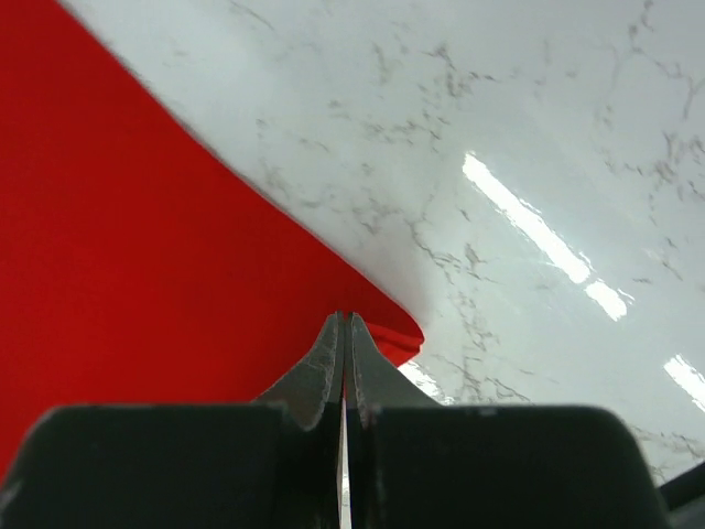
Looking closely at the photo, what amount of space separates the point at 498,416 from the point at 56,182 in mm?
285

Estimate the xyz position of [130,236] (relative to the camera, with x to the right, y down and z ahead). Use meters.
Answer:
(-0.127, -0.017, 0.248)

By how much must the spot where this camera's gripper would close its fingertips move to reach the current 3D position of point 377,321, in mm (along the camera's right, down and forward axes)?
(17, 10, 89)

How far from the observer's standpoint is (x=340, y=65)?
20.5 cm

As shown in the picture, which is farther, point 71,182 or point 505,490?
point 71,182

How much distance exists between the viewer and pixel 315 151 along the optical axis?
21.9cm

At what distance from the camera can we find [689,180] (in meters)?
0.19

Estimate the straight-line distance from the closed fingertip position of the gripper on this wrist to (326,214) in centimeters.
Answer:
9.3

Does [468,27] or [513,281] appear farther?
[513,281]

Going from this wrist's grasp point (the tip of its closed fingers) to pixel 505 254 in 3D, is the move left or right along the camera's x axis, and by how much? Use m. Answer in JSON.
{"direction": "right", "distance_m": 0.080}

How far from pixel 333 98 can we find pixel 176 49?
0.09 metres

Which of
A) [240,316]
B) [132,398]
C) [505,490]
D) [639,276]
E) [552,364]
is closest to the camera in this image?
[505,490]

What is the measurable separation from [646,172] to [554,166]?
0.133 ft

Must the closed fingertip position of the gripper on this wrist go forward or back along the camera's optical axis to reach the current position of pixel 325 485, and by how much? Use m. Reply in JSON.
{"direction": "back", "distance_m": 0.090}

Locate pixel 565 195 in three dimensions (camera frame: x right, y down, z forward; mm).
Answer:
(103, -34, 205)

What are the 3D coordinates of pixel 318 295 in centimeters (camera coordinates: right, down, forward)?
(-1.7, 1.7, 23.9)

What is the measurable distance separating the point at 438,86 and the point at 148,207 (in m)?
0.17

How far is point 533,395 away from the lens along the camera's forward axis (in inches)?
9.35

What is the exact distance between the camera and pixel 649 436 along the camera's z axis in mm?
233

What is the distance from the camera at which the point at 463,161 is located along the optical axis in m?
0.21

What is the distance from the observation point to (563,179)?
0.667 feet

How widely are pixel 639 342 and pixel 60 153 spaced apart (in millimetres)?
330

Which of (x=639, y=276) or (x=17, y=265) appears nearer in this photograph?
(x=639, y=276)

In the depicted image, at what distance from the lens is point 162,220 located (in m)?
0.24

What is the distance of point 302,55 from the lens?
207 mm

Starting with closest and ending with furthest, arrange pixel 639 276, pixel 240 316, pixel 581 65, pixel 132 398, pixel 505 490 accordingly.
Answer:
1. pixel 505 490
2. pixel 581 65
3. pixel 639 276
4. pixel 240 316
5. pixel 132 398
